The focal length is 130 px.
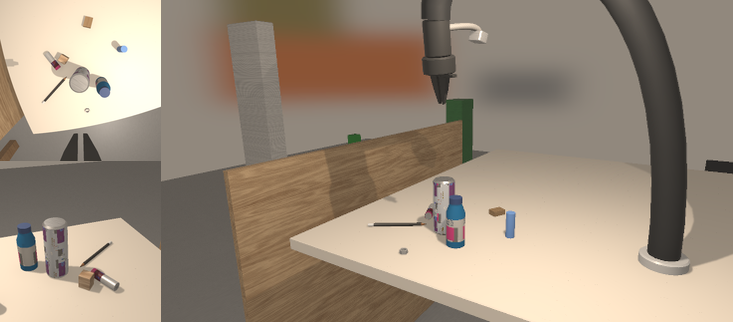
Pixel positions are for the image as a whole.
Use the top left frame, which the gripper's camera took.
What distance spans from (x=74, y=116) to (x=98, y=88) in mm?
195

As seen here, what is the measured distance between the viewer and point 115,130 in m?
1.398

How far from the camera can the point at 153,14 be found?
37.9 cm

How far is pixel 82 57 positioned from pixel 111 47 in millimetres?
107

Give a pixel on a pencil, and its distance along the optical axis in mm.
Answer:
(54, 90), 465 mm

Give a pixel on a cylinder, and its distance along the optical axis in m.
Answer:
(122, 48), 0.364 m

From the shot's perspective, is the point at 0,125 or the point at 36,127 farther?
the point at 0,125

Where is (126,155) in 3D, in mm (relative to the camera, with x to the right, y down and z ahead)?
(649, 1062, 1491)

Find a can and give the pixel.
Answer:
(80, 80)

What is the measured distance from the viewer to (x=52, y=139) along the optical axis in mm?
1498

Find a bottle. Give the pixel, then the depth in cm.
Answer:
(103, 87), 34.7 cm

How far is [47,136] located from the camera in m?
1.494

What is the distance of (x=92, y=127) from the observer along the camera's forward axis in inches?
55.43

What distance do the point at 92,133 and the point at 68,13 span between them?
1.359 metres

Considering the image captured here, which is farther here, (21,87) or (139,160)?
(139,160)

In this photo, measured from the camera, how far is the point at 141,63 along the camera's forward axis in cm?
42.7

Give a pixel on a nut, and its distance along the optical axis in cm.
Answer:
(86,109), 47.3 cm

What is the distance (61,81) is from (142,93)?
0.312 m

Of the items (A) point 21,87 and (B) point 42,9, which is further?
(A) point 21,87

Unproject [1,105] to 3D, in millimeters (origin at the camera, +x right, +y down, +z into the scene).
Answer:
(-459, 145, 627)

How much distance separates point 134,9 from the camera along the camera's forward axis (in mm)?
383

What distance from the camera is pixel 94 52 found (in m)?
0.432

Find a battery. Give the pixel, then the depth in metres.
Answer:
[52,61], 0.428 metres
